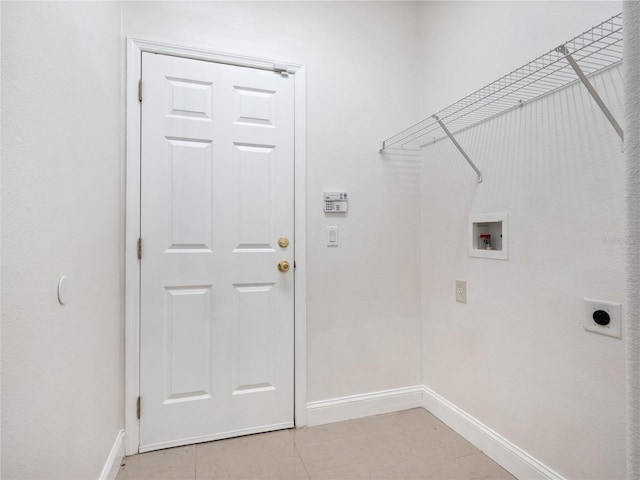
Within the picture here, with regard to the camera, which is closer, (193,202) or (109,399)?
(109,399)

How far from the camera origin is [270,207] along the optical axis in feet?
6.22

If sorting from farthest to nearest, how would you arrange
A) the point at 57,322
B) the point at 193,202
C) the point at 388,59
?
1. the point at 388,59
2. the point at 193,202
3. the point at 57,322

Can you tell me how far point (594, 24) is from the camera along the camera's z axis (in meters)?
1.22

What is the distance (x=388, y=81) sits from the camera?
2143 mm

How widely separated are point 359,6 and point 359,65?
36 centimetres

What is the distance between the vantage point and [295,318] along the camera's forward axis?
193cm

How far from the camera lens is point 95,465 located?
1275 mm

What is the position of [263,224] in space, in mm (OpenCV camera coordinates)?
(-315, -86, 1886)

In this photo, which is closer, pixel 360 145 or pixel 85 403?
pixel 85 403

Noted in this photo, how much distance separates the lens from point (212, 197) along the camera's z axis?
1805mm

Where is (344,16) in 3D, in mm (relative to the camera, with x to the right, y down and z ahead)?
(148, -1354, 2051)

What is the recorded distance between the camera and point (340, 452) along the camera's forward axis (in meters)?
1.70

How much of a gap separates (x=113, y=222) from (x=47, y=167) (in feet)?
2.29

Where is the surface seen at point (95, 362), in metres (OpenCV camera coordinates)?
(-0.86, 0.47, 1.30)

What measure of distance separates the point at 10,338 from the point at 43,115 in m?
0.56

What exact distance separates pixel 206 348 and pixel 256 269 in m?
0.49

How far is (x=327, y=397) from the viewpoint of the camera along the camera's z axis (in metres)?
1.99

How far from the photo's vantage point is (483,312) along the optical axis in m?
1.70

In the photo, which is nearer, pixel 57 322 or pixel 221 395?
pixel 57 322

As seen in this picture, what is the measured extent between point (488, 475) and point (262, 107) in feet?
6.99

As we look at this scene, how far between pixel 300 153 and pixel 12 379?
5.09 feet

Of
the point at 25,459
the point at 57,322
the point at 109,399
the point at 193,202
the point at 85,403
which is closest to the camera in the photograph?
the point at 25,459
